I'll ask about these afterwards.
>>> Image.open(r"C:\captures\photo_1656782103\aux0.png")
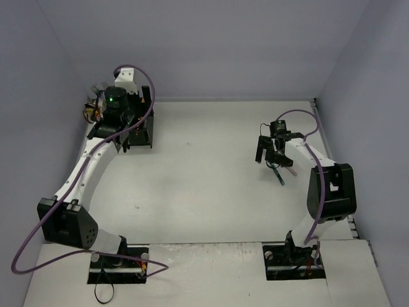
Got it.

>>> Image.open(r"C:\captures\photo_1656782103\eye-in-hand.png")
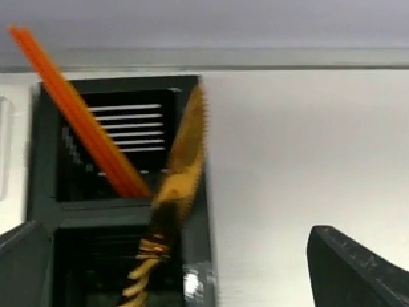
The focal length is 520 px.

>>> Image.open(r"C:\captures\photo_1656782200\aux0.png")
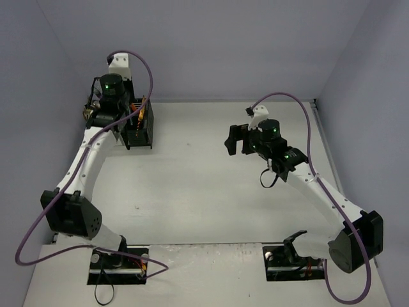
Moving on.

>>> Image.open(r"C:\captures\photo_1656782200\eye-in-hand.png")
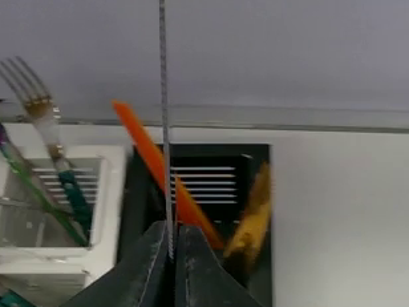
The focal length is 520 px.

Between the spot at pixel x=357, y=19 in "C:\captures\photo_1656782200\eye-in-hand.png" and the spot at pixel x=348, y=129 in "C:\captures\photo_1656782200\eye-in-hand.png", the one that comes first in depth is the spot at pixel x=357, y=19 in "C:\captures\photo_1656782200\eye-in-hand.png".
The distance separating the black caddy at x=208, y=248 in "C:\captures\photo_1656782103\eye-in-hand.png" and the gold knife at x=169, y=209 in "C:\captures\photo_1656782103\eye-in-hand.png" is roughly 0.034m.
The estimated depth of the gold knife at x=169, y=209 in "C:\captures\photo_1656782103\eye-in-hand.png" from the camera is 0.284m.
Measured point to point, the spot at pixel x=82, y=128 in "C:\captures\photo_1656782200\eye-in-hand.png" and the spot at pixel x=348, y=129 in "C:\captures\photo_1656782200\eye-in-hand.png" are 0.287m apart.
